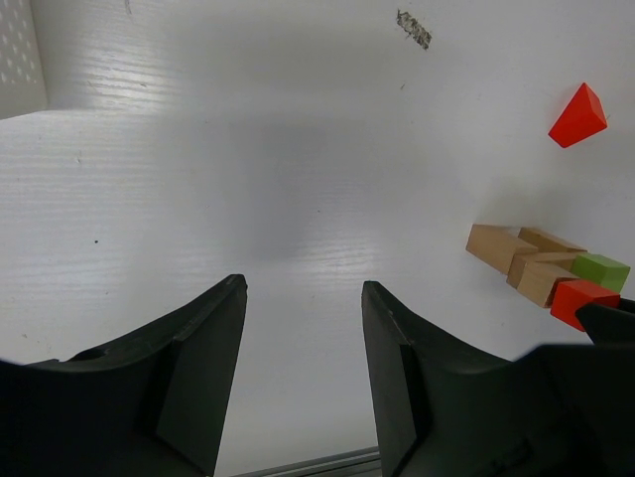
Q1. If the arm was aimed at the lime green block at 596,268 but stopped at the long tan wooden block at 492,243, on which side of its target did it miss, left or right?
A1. left

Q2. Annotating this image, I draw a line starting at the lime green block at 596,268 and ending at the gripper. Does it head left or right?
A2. left

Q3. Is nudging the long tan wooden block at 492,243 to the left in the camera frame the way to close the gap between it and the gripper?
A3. yes

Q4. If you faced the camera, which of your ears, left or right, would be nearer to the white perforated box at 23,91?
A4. right

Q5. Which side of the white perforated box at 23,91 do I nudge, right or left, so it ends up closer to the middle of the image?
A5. left

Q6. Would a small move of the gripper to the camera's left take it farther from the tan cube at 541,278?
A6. yes

